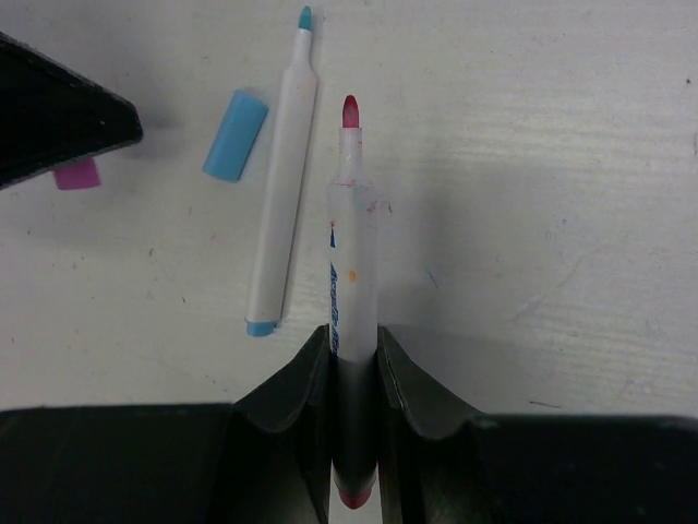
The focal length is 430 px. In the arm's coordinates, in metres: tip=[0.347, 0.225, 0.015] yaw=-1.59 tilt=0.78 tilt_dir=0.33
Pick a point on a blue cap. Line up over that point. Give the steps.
Blue cap: pixel (245, 114)
Spot straight below the gripper: (356, 317)
Offset right in the picture ≈ -0.037 m
Offset up in the picture ≈ 0.070 m
Picture right, in the arm's axes = (cos(yaw), sin(yaw)) = (cos(-1.59), sin(-1.59)) = (-0.019, -1.000)
Picture up, in the arm's axes = (-sin(yaw), cos(yaw)) = (1.000, -0.019)
Move = offset right × picture right + offset up × picture up = -0.037 × (-0.019, -1.000) + 0.070 × (1.000, -0.019) = (0.071, 0.036) m
New position = tip + move = (0.347, 0.225) + (0.071, 0.036) = (0.418, 0.261) m
Length of the move = √(0.071² + 0.036²) = 0.080 m
Lined up before the move (within 0.02 m)? 0.080 ≥ 0.02, so no
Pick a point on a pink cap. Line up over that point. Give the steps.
Pink cap: pixel (81, 175)
Spot straight below the gripper: (356, 317)
Offset right in the picture ≈ -0.084 m
Offset up in the picture ≈ 0.049 m
Picture right, in the arm's axes = (cos(yaw), sin(yaw)) = (cos(-1.59), sin(-1.59)) = (-0.019, -1.000)
Picture up, in the arm's axes = (-sin(yaw), cos(yaw)) = (1.000, -0.019)
Move = offset right × picture right + offset up × picture up = -0.084 × (-0.019, -1.000) + 0.049 × (1.000, -0.019) = (0.051, 0.083) m
New position = tip + move = (0.347, 0.225) + (0.051, 0.083) = (0.398, 0.308) m
Length of the move = √(0.051² + 0.083²) = 0.097 m
Lined up before the move (within 0.02 m)? 0.097 ≥ 0.02, so no
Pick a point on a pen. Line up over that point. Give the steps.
Pen: pixel (352, 197)
Spot straight below the gripper: (356, 317)
Offset right in the picture ≈ 0.013 m
Offset up in the picture ≈ 0.042 m
Picture right, in the arm's axes = (cos(yaw), sin(yaw)) = (cos(-1.59), sin(-1.59)) = (-0.019, -1.000)
Picture up, in the arm's axes = (-sin(yaw), cos(yaw)) = (1.000, -0.019)
Move = offset right × picture right + offset up × picture up = 0.013 × (-0.019, -1.000) + 0.042 × (1.000, -0.019) = (0.042, -0.014) m
New position = tip + move = (0.347, 0.225) + (0.042, -0.014) = (0.389, 0.211) m
Length of the move = √(0.042² + (-0.014)²) = 0.044 m
Lined up before the move (within 0.02 m)? 0.044 ≥ 0.02, so no
